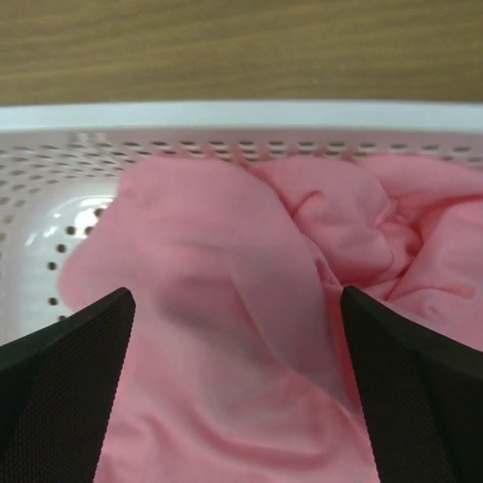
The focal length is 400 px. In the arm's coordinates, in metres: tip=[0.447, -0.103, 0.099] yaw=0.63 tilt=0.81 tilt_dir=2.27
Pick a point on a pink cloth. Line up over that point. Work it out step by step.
Pink cloth: pixel (234, 257)
Spot straight below the gripper: (238, 290)
Offset right in the image ≈ -0.001 m
Offset up in the image ≈ 0.013 m
Image right, in the arm's axes = (cos(yaw), sin(yaw)) = (cos(0.63), sin(0.63)) = (0.808, 0.589)
Image up, in the arm's axes = (-sin(yaw), cos(yaw)) = (-0.589, 0.808)
Move = offset right × image right + offset up × image up = -0.001 × (0.808, 0.589) + 0.013 × (-0.589, 0.808) = (-0.008, 0.010) m
New position = tip + move = (0.447, -0.103) + (-0.008, 0.010) = (0.439, -0.093) m
Distance to move = √((-0.008)² + 0.010²) = 0.013 m
Lined up before moving (within 0.02 m)? 0.013 < 0.02, so yes
